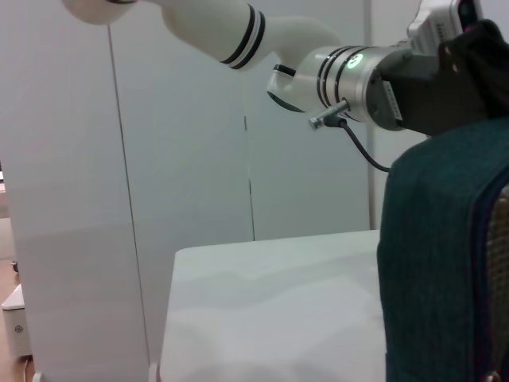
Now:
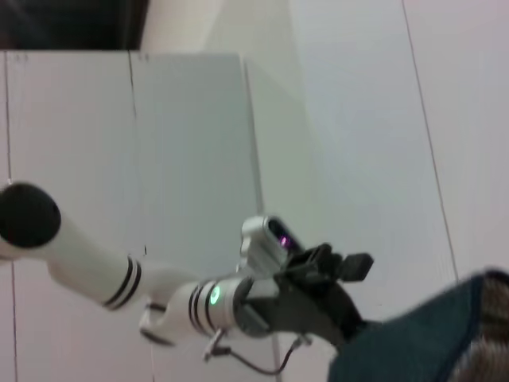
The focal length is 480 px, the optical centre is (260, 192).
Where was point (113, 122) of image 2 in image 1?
out of view
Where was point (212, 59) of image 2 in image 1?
out of view
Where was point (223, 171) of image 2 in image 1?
out of view
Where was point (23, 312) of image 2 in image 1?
[126, 111]
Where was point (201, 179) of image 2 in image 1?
out of view
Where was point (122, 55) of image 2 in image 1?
out of view
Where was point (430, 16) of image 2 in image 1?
out of view
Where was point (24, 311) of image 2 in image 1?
[127, 110]
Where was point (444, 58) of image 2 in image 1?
out of view
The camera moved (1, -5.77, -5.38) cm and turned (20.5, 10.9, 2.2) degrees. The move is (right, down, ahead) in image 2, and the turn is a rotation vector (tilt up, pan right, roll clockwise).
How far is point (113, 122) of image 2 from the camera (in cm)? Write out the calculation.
Match in image 1: out of view, so can't triangulate
Depth by eye: about 150.2 cm
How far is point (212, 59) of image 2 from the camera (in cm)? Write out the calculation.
Match in image 1: out of view, so can't triangulate
Depth by eye: about 160.7 cm
